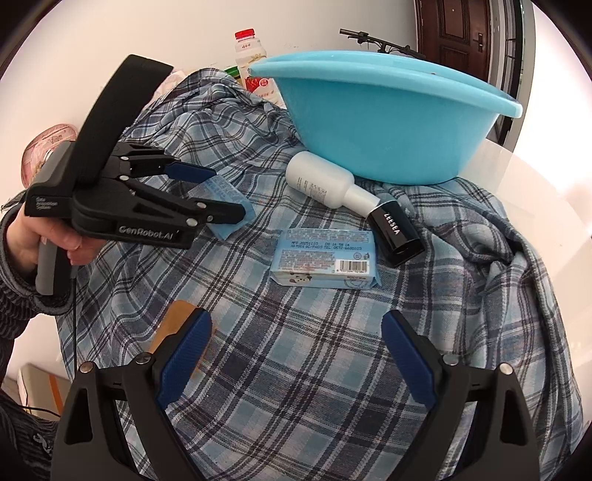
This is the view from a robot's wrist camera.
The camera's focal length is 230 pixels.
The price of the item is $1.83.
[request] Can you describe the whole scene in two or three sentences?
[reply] A rumpled blue and black plaid cloth covers a pale surface, with a light blue basin, a white bottle with a black end and a blue-and-white packet on it. On the left, a person's hand holds a black gripper that grasps another blue packet, while the dark jaws of a second gripper reach in from the bottom. A bottle with a red cap, a handlebar and a brown door are visible in the background.
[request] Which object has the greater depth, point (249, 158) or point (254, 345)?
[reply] point (249, 158)
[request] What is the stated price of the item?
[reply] The stated price is $1.83.
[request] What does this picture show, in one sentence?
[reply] A hand-held gripper is holding a small blue packet over a plaid cloth, with a basin, a bottle and another packet on the cloth.
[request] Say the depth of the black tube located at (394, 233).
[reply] 150 mm
